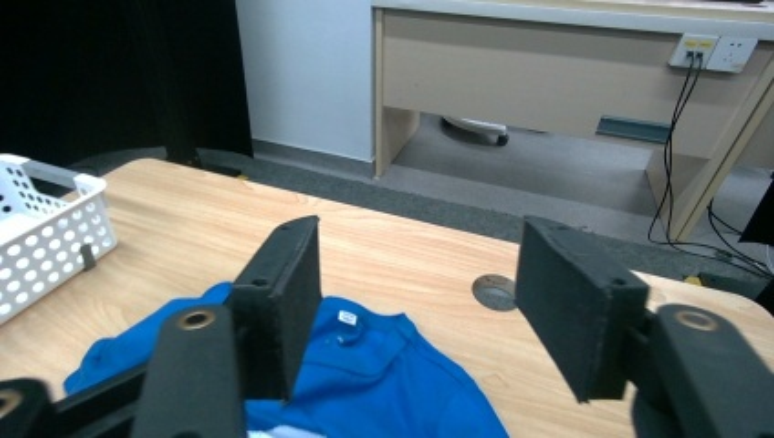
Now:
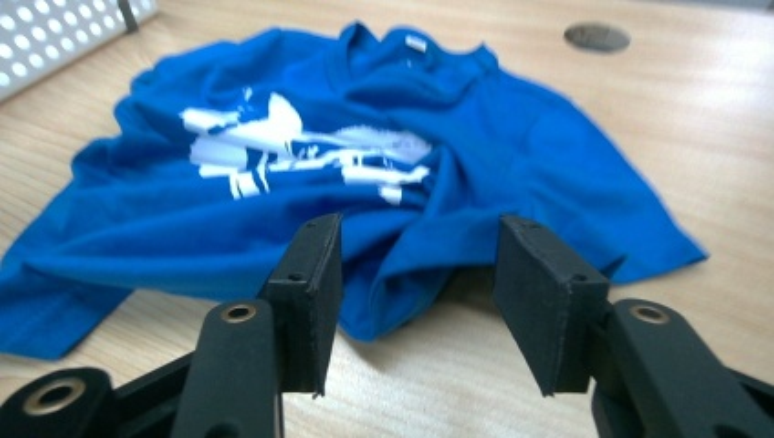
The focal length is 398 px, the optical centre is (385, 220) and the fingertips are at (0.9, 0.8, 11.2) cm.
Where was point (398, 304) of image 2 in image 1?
out of view
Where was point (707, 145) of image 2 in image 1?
[582, 427]
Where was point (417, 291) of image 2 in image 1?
out of view
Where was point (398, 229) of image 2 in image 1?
out of view
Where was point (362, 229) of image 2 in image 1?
out of view
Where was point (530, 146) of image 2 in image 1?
[438, 434]
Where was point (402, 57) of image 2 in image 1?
[333, 330]
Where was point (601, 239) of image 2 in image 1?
out of view
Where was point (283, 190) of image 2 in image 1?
out of view
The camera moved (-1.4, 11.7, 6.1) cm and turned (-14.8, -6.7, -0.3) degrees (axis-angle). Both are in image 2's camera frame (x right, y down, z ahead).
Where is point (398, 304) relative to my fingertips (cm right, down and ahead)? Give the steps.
Same point in image 1: out of view, so can't triangulate
Depth by eye ≈ 14.9 cm
Right of the camera = (x - centre x) × depth / focal length = (398 - 385) × 14.9 / 398 = 0.5 cm
Down from the camera = (y - centre y) × depth / focal length = (304 - 220) × 14.9 / 398 = 3.1 cm
Offset = (right, down, depth) - fingertips = (0.5, 3.1, 14.9) - (0.9, 0.8, 11.2) = (-0.4, 2.3, 3.7) cm
Between the fingers? no
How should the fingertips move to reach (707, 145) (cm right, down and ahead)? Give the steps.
Same point in image 1: (582, 427)
Lens distortion: small
With the camera's turn undone = (582, 427) rotated by (14.8, 6.7, 0.3) degrees = (620, 319)
Shift in y = 319 - 145 = 174 px
Pixels from centre = 319 - 220 = 99 px
Depth = (focal length × move down - pixels from centre × move ahead) / shift = (398 × 11.7 - 99 × 6.1) / 174 = (4656.6 - 603.9) / 174 = 4052.7 / 174 = 23.3 cm
Right of the camera ≈ 19.1 cm
Down from the camera ≈ -4.4 cm
Offset = (right, down, depth) - fingertips = (19.1, -4.4, 23.3) - (0.9, 0.8, 11.2) = (18.2, -5.2, 12.1) cm
Between the fingers? no
